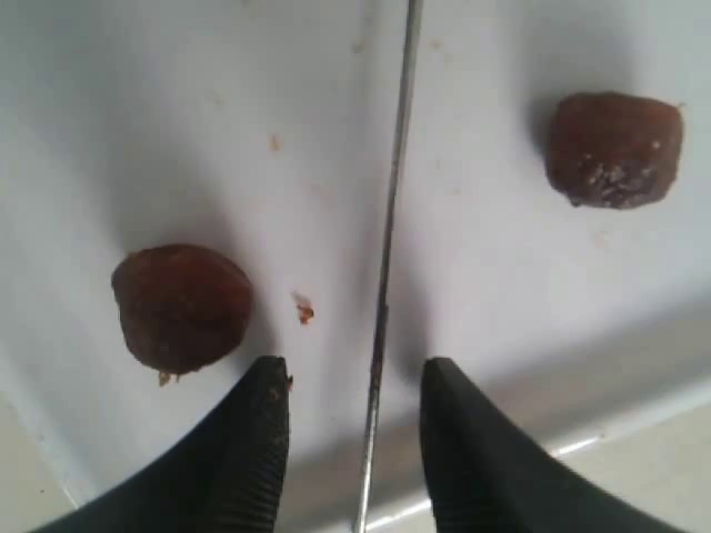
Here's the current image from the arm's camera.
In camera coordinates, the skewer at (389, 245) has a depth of 12 cm.
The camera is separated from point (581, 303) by 13 cm.
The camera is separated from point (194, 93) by 11 cm.
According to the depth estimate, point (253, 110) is 11 cm from the camera.
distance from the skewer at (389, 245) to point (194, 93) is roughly 5 cm
